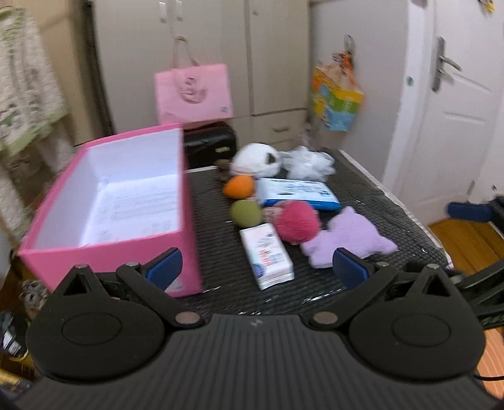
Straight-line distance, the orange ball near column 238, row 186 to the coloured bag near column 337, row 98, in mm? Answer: It comes to 675 mm.
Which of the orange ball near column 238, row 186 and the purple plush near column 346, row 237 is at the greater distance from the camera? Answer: The orange ball lies farther out.
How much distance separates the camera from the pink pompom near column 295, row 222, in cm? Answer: I'd say 29.5 cm.
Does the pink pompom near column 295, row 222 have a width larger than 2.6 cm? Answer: Yes.
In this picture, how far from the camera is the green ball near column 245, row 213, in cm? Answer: About 32.1 cm.
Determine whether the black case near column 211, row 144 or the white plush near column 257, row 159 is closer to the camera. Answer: The white plush, by the look of it.
